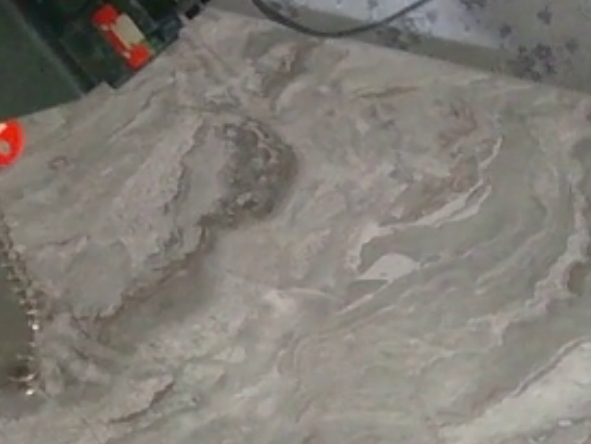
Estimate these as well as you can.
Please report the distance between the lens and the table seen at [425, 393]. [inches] 16.8 inches
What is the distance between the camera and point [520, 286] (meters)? 0.484 meters
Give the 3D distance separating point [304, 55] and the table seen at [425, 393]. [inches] 13.1 inches
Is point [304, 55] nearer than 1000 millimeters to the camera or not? Yes
